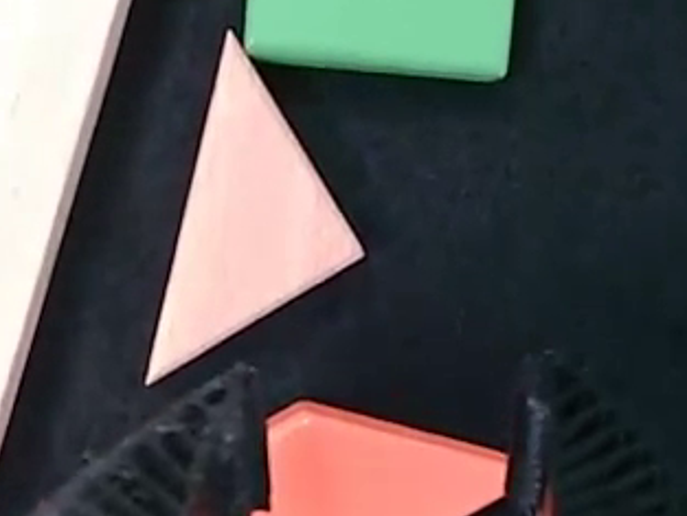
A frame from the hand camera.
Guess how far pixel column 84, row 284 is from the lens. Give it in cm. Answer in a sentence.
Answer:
Pixel column 84, row 284 sits 14.2 cm from the camera.
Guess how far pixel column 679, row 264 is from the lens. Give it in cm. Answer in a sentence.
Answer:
Pixel column 679, row 264 sits 15.0 cm from the camera.
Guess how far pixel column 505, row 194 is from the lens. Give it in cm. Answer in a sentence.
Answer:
Pixel column 505, row 194 sits 14.6 cm from the camera.
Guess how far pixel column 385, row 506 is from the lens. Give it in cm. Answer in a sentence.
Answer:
Pixel column 385, row 506 sits 14.2 cm from the camera.
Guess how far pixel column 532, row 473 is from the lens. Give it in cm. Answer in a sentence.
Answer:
Pixel column 532, row 473 sits 11.8 cm from the camera.
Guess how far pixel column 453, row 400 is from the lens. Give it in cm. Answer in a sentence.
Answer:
Pixel column 453, row 400 sits 14.9 cm from the camera.
